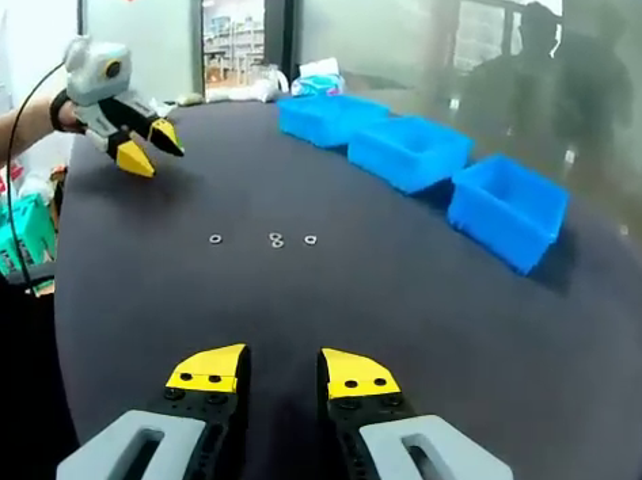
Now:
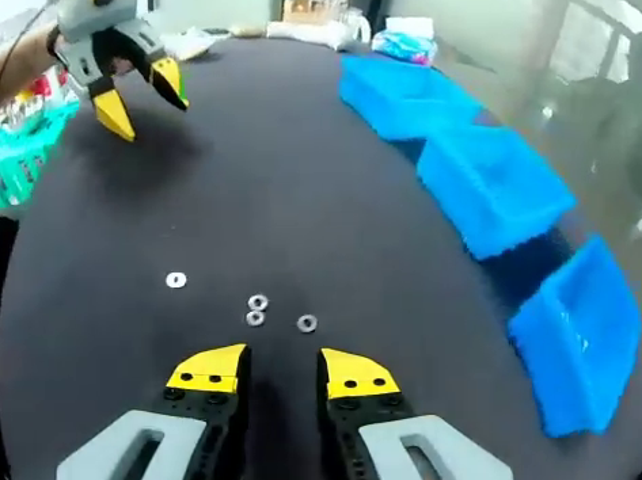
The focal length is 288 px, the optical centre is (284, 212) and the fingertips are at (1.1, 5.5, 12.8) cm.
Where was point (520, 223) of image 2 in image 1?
[433, 156]
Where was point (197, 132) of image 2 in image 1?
[188, 173]
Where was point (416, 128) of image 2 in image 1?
[344, 129]
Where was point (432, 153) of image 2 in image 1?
[360, 141]
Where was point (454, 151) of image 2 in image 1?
[376, 134]
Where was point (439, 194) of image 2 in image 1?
[373, 166]
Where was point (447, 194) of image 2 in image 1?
[378, 164]
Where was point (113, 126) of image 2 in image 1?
[135, 168]
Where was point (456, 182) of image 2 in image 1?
[383, 152]
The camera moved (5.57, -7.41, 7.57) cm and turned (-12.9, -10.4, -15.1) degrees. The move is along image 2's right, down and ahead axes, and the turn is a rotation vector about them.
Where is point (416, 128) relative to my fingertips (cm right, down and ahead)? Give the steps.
In image 1: (344, 129)
Lens distortion: too large to triangulate
Estimated depth ~ 27.4 cm
Right of the camera ~ 14.0 cm
Down from the camera ~ -9.0 cm
Offset = (right, down, depth) - fingertips = (14.0, -9.0, 27.4) - (1.1, 5.5, 12.8) = (12.9, -14.5, 14.6) cm
Between the fingers? no
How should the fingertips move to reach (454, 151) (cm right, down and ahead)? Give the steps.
In image 1: (376, 134)
Lens distortion: large, but it has little effect on this depth
With the camera's turn undone = (376, 134) rotated by (12.9, 10.4, 15.1) degrees = (479, 89)
Shift in y = 89 - 151 = -62 px
Pixels from centre = 89 - 212 = -123 px
Depth = (focal length * move down - pixels from centre * move ahead) / shift = (288 * (-7.41) - (-123) * 7.57) / (-62) = (-2134.08 - (-931.11)) / (-62) = -1202.97 / (-62) = 19.4 cm
Right of the camera ~ 13.3 cm
Down from the camera ~ -4.9 cm
Offset = (right, down, depth) - fingertips = (13.3, -4.9, 19.4) - (1.1, 5.5, 12.8) = (12.2, -10.4, 6.6) cm
Between the fingers? no
